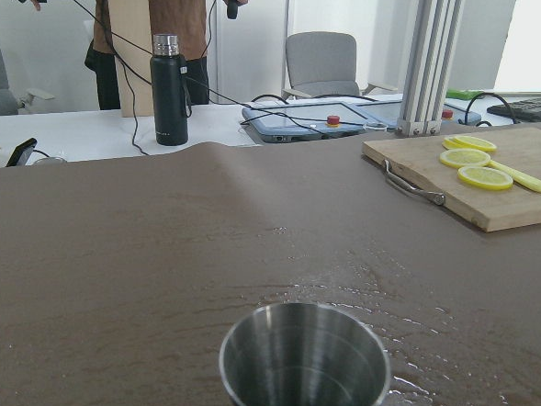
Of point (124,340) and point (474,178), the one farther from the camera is point (474,178).
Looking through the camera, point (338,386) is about 16 centimeters away.
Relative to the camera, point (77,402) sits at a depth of 24 centimeters.
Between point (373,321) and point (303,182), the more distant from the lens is point (303,182).
